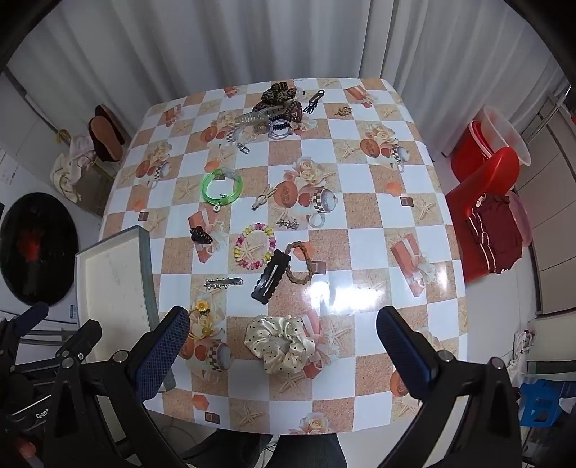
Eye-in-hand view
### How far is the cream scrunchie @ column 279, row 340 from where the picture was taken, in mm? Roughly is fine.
289 millimetres

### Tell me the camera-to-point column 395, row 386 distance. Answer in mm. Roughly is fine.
260 millimetres

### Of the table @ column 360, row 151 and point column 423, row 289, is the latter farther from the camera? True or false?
false

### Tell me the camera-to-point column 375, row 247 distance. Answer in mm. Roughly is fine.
333 millimetres

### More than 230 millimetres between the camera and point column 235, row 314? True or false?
true

